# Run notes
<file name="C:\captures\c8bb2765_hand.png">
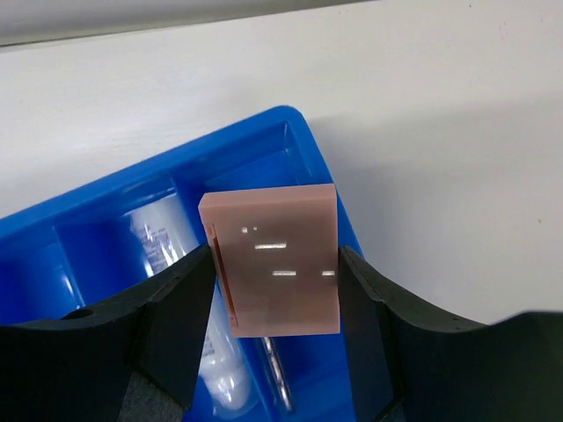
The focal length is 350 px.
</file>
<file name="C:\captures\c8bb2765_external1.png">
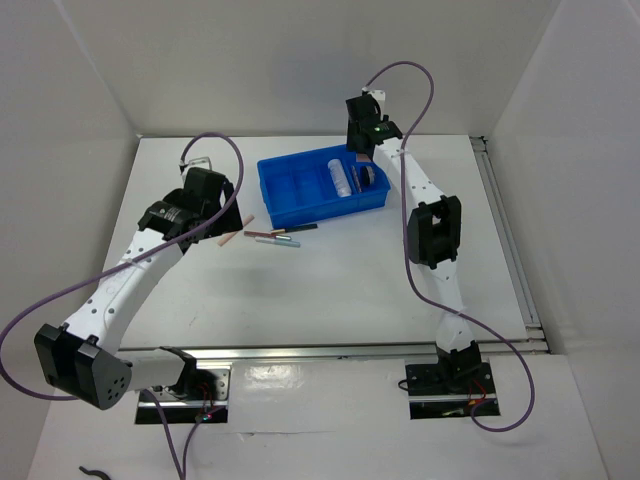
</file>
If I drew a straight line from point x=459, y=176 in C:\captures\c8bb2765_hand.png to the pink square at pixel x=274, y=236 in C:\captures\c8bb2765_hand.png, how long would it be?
22.0 cm

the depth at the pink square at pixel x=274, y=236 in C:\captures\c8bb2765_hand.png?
13.2 cm

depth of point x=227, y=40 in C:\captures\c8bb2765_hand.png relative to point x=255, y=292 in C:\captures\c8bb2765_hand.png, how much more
14.2 cm

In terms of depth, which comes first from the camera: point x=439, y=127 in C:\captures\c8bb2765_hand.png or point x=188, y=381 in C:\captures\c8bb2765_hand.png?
point x=188, y=381 in C:\captures\c8bb2765_hand.png

